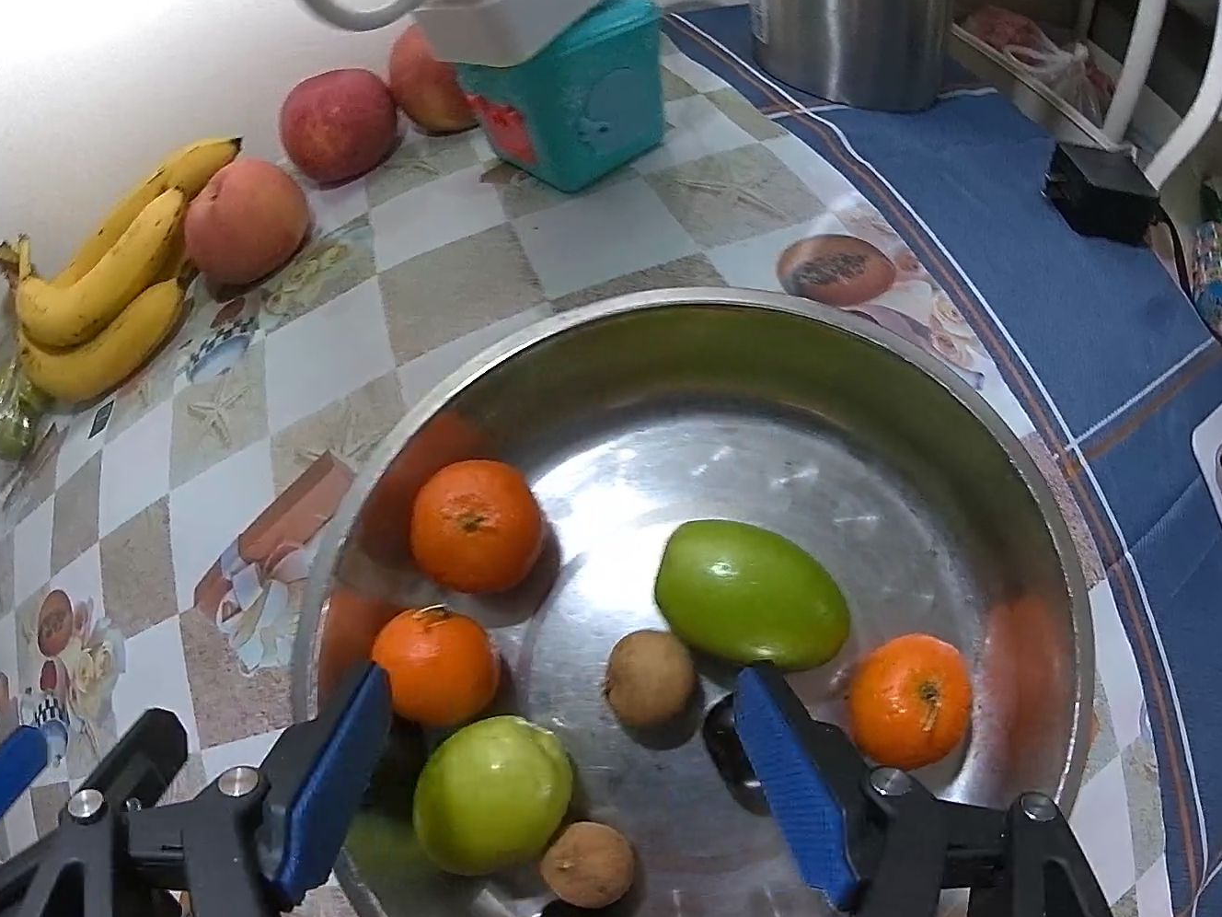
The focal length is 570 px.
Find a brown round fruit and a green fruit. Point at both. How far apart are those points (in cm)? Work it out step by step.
Brown round fruit: at (589, 866), depth ≈ 12.8 cm
Green fruit: at (737, 592), depth ≈ 13.4 cm
Difference across the image ≈ 8.1 cm
Depth difference = 13.4 - 12.8 = 0.6 cm
Distance = √(difference across the image² + depth difference²) = √(8.1² + 0.6²) = 8.1 cm
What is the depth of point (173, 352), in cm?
26.9
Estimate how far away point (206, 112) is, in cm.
25.8
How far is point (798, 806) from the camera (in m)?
0.075
